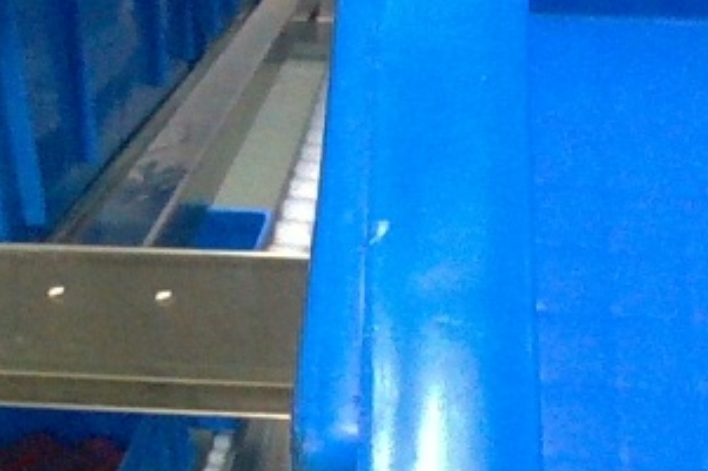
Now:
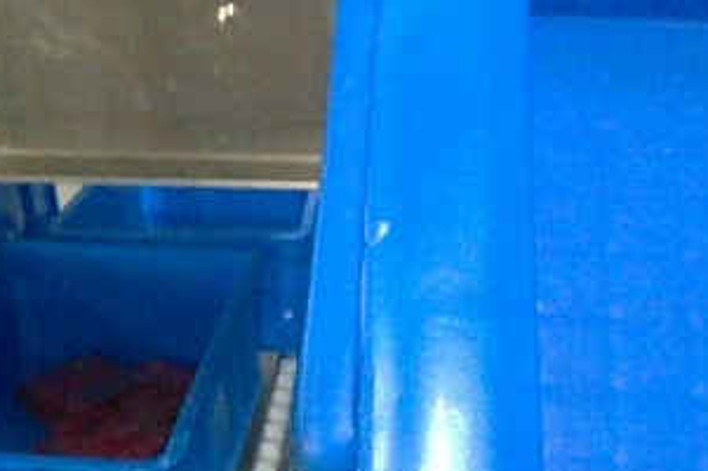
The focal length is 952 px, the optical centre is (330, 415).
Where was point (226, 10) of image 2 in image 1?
[58, 286]
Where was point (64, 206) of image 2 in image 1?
hidden
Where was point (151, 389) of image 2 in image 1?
out of view
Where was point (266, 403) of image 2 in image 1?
out of view
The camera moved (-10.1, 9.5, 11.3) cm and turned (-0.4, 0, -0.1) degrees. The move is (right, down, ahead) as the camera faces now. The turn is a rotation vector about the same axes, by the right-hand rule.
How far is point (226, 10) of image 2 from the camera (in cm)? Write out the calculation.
In image 1: (58, 286)
Lens distortion: small
Without the rotation = (58, 286) rotated by (0.4, 0, 0.1) degrees = (58, 279)
Shift in y = 279 - 10 = 269 px
Pixels from centre = 279 - 415 = -136 px
Depth = (focal length × move down - pixels from centre × move ahead) / shift = (952 × 9.5 - (-136) × 11.3) / 269 = (9044 - (-1536.8)) / 269 = 10580.8 / 269 = 39.3 cm
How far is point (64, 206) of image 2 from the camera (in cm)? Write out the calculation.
In image 1: hidden, so can't triangulate
Depth by eye ≈ 119.4 cm
